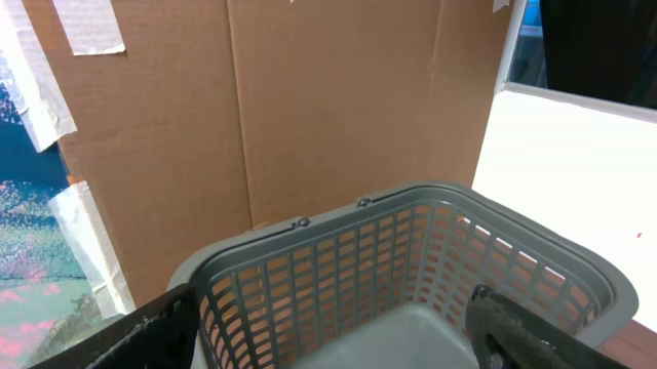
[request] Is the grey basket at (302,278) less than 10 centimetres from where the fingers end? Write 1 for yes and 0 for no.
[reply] 0
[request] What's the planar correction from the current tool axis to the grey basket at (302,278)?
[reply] left by 3.8 centimetres, down by 23.8 centimetres
